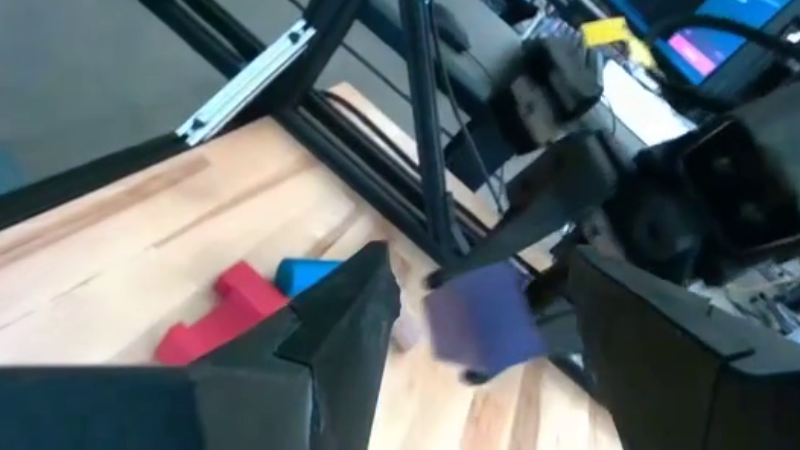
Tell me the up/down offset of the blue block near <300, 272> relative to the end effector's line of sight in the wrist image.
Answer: 138 millimetres down.
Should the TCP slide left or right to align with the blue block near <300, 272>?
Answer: Left.
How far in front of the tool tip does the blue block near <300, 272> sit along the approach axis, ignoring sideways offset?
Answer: 218 millimetres.
